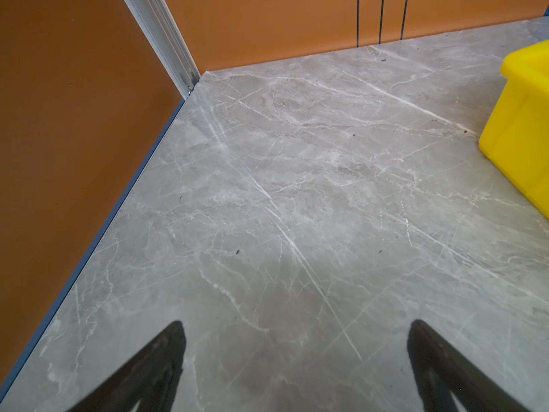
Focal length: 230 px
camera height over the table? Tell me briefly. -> The camera is at 17.9 centimeters.
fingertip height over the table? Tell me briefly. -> I'd estimate 7.5 centimeters.
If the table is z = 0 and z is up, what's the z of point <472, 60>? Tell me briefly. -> It's 0.0 centimeters up.
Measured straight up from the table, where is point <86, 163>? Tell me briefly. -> It's 2.4 centimeters up.
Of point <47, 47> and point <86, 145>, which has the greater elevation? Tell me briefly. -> It's point <47, 47>.
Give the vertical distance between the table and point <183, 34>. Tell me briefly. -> Its height is 5.5 centimeters.
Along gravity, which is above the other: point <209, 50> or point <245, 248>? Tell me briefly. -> Point <209, 50> is higher.
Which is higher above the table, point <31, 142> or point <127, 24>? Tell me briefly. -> It's point <127, 24>.
